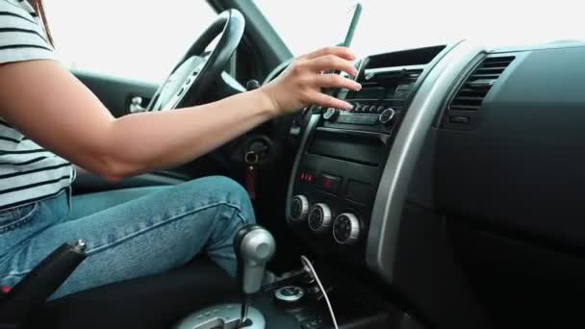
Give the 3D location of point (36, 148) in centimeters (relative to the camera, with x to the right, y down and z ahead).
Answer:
(-39, -2, 75)

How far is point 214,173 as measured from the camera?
1454 millimetres

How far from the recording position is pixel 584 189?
0.62 meters

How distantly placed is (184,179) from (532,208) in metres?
1.20

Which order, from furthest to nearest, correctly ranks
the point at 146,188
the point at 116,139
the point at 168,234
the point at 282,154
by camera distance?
the point at 146,188
the point at 282,154
the point at 168,234
the point at 116,139

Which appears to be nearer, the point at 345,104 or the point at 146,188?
the point at 345,104

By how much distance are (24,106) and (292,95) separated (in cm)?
35

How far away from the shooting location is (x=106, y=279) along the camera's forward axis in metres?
0.72

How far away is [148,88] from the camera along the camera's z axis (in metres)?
1.75

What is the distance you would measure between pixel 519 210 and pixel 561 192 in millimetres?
64

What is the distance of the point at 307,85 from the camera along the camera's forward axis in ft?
2.34

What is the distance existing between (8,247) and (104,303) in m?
0.15

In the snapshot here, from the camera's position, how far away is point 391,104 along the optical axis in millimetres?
844

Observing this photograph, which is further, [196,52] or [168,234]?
[196,52]

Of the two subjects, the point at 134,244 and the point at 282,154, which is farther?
the point at 282,154

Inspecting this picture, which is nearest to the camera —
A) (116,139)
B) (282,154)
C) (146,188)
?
(116,139)

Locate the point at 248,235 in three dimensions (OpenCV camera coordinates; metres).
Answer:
(-0.06, 0.10, 0.66)

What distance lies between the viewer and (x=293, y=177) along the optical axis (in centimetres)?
104

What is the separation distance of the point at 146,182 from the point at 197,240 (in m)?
0.86

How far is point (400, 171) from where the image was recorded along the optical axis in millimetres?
779

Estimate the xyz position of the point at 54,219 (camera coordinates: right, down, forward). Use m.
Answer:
(-0.39, 0.09, 0.80)

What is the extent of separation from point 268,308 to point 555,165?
1.65 ft

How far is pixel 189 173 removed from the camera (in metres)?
1.61
